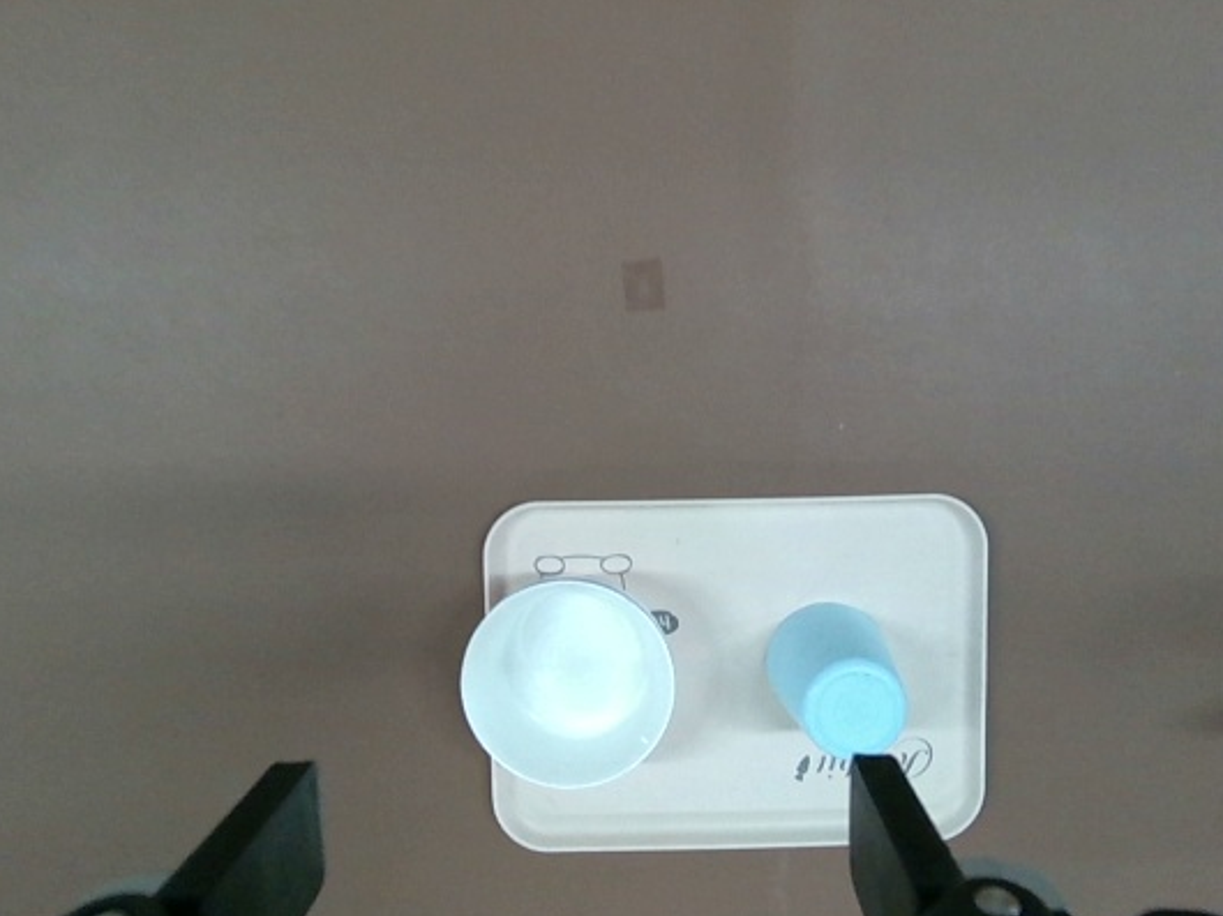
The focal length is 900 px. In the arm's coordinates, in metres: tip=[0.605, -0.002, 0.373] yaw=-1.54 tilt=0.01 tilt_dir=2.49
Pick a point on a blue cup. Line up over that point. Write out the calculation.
Blue cup: at (831, 670)
Going straight down, the gripper lands at: (636, 476)
Gap right in the image ≈ 0.103 m
Gap up in the image ≈ -0.093 m
Image right, in the arm's axes = (cos(yaw), sin(yaw)) = (cos(-1.54), sin(-1.54)) = (0.031, -1.000)
Image up, in the arm's axes = (-sin(yaw), cos(yaw)) = (1.000, 0.031)
Move = gap right * image right + gap up * image up = 0.103 * (0.031, -1.000) + (-0.093) * (1.000, 0.031) = (-0.090, -0.106) m
Target = tip + move = (0.605, -0.002) + (-0.090, -0.106) = (0.515, -0.108) m
Length of the move = sqrt((-0.090)^2 + (-0.106)^2) = 0.139 m
Already lined up (within 0.02 m)? 0.139 >= 0.02, so no
